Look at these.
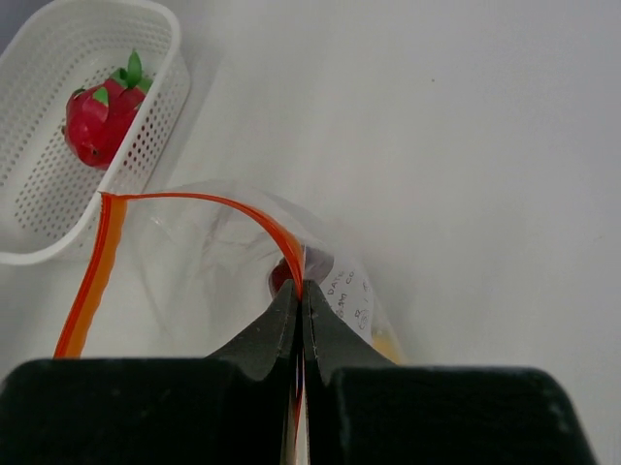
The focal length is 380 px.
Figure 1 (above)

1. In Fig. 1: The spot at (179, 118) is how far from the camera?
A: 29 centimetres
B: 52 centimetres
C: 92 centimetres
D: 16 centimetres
B
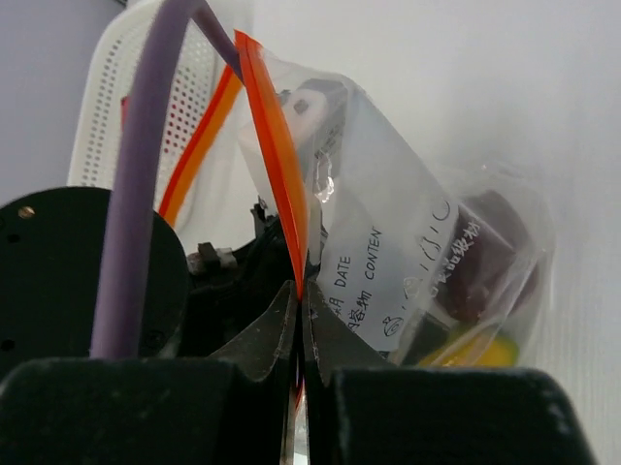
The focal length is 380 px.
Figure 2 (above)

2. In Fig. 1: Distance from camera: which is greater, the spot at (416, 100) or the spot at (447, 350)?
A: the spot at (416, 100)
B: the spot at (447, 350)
A
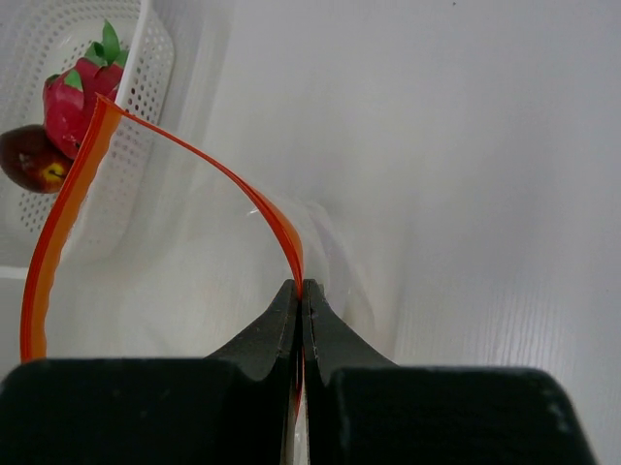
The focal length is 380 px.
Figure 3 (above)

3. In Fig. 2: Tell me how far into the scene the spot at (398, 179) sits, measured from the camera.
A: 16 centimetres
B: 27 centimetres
A
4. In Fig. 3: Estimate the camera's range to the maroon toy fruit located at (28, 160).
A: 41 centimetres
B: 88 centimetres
A
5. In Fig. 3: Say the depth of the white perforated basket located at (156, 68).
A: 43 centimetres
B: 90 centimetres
A
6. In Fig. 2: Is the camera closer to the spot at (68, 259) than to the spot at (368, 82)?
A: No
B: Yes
B
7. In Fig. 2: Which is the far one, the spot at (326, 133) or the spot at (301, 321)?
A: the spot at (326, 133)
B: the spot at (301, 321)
A
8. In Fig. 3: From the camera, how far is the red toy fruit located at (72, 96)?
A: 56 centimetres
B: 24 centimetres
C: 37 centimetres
C
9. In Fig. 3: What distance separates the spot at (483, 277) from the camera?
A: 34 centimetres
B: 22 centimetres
A
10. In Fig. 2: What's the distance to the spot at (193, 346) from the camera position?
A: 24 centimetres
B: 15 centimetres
B
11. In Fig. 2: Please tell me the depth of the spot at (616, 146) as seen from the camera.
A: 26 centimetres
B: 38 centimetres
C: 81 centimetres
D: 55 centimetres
A
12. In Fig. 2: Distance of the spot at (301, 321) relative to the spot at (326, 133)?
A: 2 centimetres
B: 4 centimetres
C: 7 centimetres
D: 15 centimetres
C
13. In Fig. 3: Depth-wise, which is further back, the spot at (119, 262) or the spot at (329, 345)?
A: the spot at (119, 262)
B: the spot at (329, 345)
A
